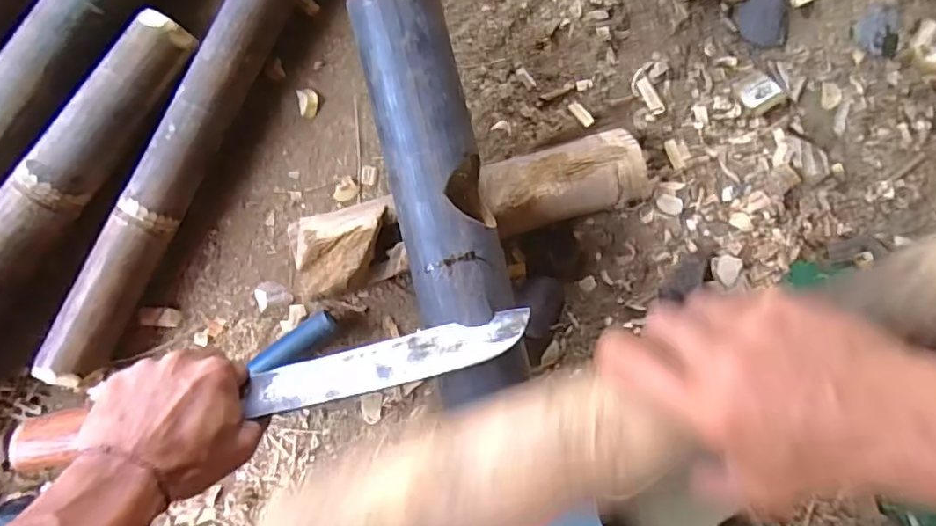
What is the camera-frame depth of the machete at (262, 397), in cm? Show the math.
Edge pixels: (6, 453), (525, 328)
Real span across the line of sight ≈ 37.3 cm
Span in pixels = √((525 − 6)² + (453 − 328)²) = 534 px
Focal length ≈ 560 px
Distance = focal length × real span / span in pixels = 560 × 37.3 / 534 = 39.1 cm
